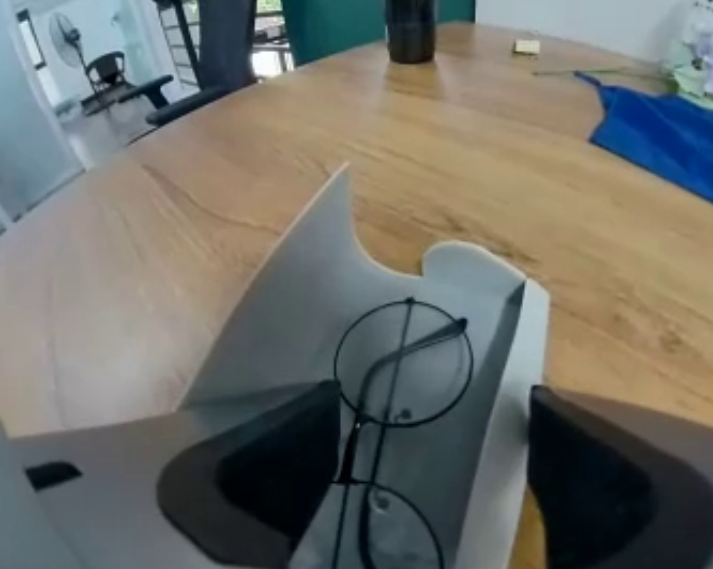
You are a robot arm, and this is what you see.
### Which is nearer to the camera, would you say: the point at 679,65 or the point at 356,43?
The point at 679,65

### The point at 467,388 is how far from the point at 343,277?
7.5 cm

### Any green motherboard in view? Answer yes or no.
No

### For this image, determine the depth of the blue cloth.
17.4 cm

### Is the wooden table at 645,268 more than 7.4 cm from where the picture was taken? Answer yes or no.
Yes

